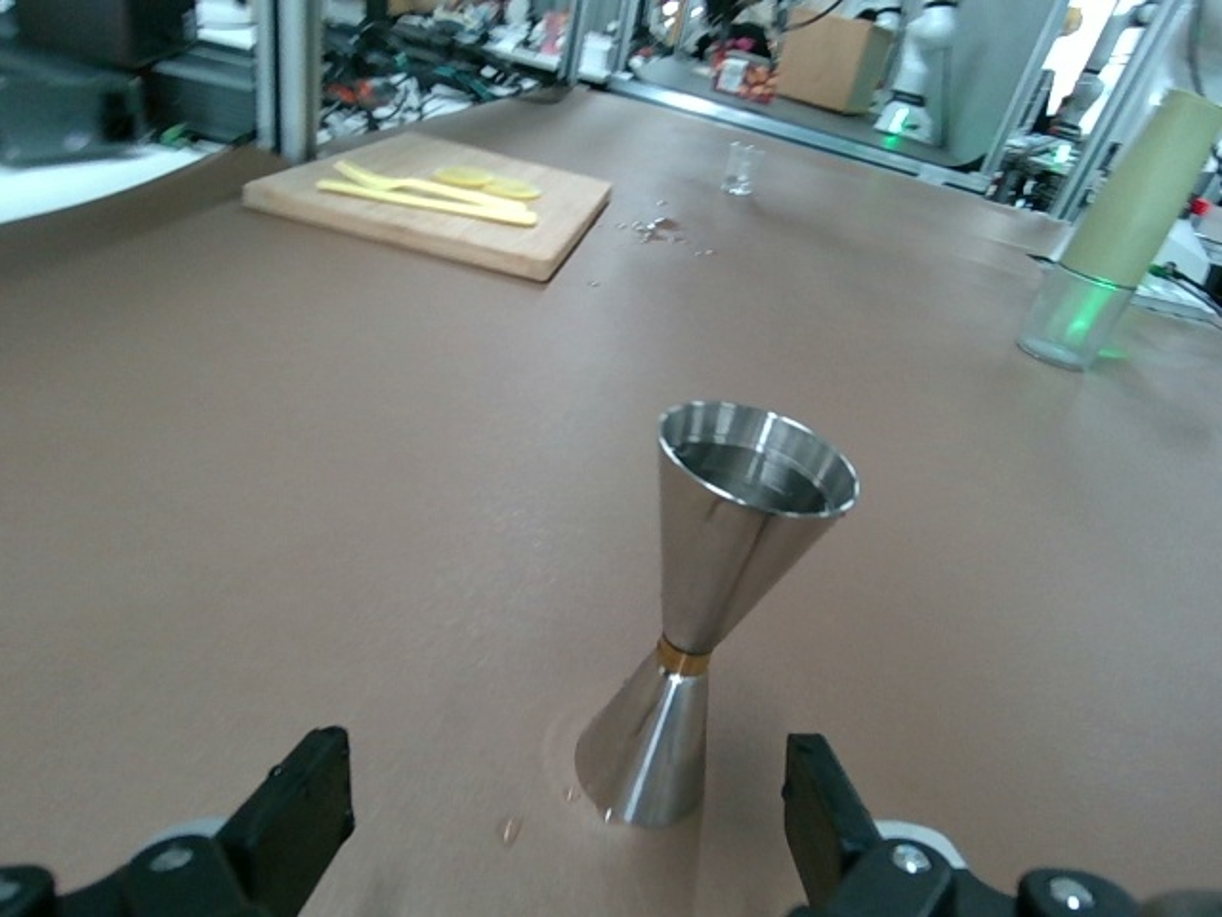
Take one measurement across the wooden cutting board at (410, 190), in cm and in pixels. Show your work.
Physical size: about 24.1 cm
Opposite edges: (308, 164), (583, 234)
Apparent size = sqrt((583 - 308)^2 + (234 - 164)^2) = 284 px
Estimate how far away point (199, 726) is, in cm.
20.4
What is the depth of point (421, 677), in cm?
23.6
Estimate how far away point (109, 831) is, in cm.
17.7
